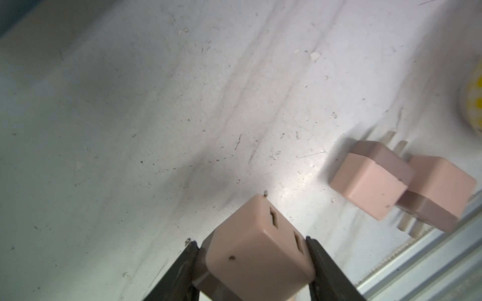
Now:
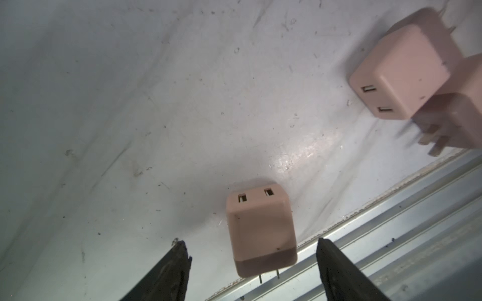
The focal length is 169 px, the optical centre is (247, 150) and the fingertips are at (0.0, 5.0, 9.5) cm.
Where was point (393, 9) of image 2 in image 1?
[357, 126]
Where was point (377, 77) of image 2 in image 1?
[348, 195]
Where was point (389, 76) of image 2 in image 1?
[357, 196]
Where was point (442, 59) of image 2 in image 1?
[397, 177]
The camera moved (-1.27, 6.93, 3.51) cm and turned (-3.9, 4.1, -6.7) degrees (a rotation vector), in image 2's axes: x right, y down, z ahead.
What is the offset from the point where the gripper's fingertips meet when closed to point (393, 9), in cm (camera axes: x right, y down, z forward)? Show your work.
In image 1: (357, 126)
Lens distortion: small
Without the rotation = (357, 126) rotated by (3.9, -4.1, 6.7) degrees = (344, 127)
Disparity in y = 127 - 9 = 118 px
Pixels from centre = 127 - 150 = -23 px
Depth = (focal length * move down - pixels from centre * move ahead) / disparity = (169 * 6.93 - (-23) * 3.51) / 118 = (1171.17 - (-80.73)) / 118 = 1251.9 / 118 = 10.6 cm
Right of the camera: about 9.2 cm
Down from the camera: about -8.3 cm
From the fingertips = (right, down, depth) - fingertips = (9.2, -8.3, 10.6) - (0.0, 5.0, 9.5) = (9.2, -13.3, 1.1) cm
Between the fingers? no
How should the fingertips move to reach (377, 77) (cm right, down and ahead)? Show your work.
In image 1: (348, 195)
Lens distortion: small
Without the rotation = (348, 195) rotated by (3.9, -4.1, 6.7) degrees = (326, 192)
Disparity in y = 192 - 77 = 115 px
Pixels from centre = 192 - 150 = 42 px
Depth = (focal length * move down - pixels from centre * move ahead) / disparity = (169 * 6.93 - 42 * 3.51) / 115 = (1171.17 - 147.42) / 115 = 1023.75 / 115 = 8.9 cm
Right of the camera: about 6.8 cm
Down from the camera: about -3.6 cm
From the fingertips = (right, down, depth) - fingertips = (6.8, -3.6, 8.9) - (0.0, 5.0, 9.5) = (6.8, -8.6, -0.6) cm
Between the fingers? no
